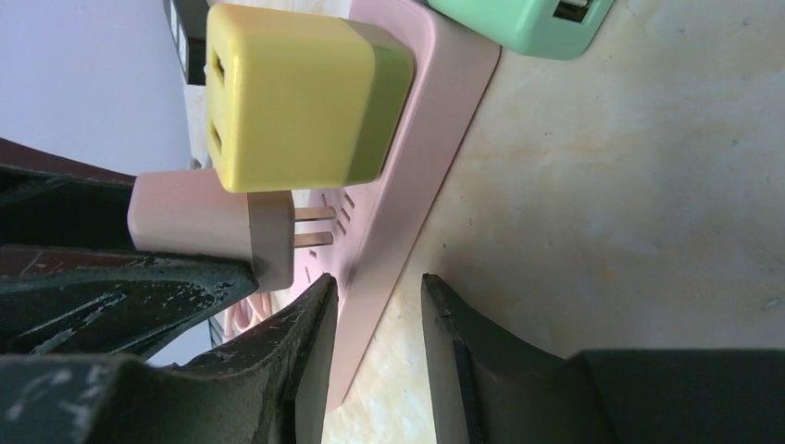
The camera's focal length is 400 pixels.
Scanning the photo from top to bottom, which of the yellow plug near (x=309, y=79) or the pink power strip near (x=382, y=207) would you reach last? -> the pink power strip
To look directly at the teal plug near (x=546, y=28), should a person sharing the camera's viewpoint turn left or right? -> right
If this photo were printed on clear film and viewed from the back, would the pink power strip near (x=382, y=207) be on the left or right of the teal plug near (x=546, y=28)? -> right
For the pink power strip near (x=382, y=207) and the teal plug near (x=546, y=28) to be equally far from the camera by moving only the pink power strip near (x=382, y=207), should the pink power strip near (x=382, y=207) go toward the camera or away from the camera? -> toward the camera
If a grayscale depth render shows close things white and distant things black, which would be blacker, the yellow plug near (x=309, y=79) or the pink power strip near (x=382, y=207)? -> the pink power strip
